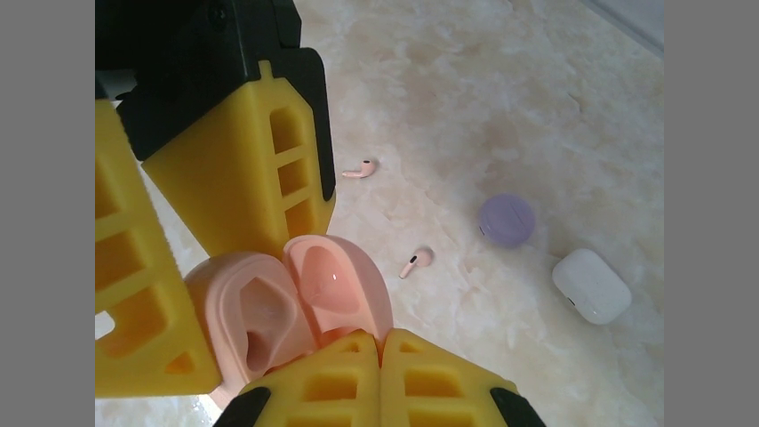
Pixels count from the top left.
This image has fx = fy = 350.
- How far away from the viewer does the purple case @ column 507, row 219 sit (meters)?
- 0.307m
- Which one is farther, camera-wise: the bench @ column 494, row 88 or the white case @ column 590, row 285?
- The bench
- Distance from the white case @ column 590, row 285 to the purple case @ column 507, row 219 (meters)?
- 0.085m
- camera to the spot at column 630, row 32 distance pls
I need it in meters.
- 0.403m
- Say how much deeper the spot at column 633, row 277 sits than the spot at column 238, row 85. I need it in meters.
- 0.235m
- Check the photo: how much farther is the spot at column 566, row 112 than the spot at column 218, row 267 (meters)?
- 0.291m
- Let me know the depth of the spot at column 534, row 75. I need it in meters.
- 0.384m
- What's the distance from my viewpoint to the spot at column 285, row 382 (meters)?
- 0.066m
